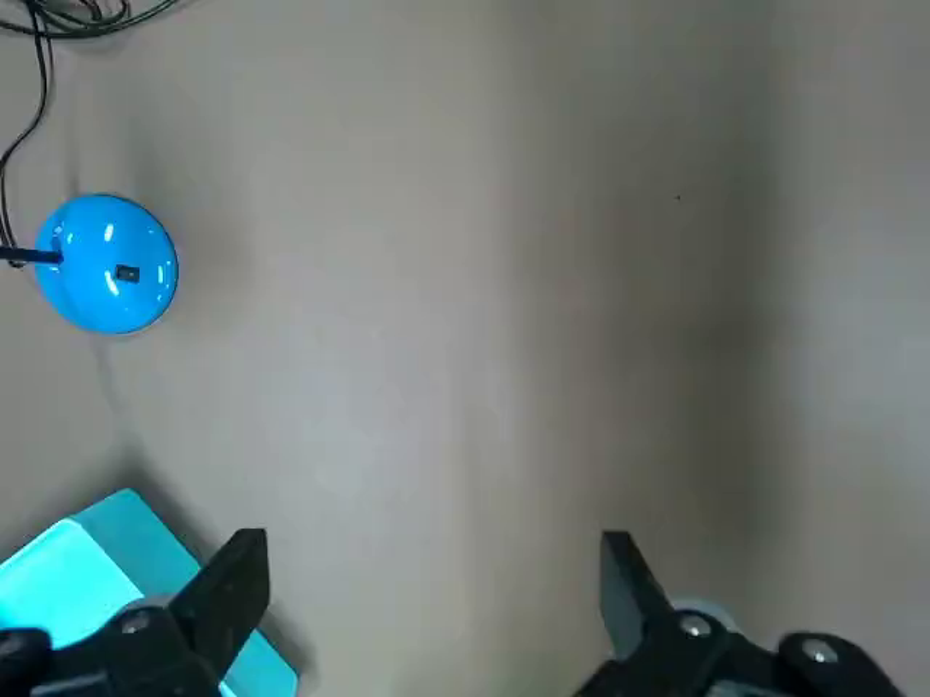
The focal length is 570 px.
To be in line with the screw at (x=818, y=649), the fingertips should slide 0.065 m to the right.
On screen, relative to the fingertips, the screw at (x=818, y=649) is lower.
